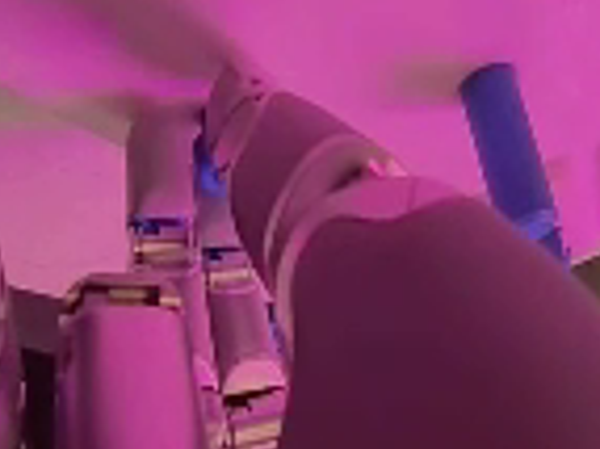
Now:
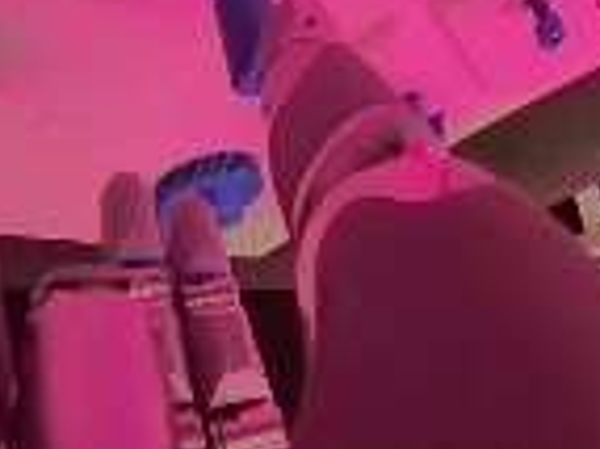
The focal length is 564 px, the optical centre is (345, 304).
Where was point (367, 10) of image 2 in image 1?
[554, 151]
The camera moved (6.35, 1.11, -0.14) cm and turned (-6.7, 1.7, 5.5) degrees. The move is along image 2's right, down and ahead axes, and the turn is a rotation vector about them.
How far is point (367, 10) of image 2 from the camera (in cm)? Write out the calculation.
Same point in image 1: (554, 151)
Lens distortion: too large to triangulate
Depth by eye ~ 21.3 cm
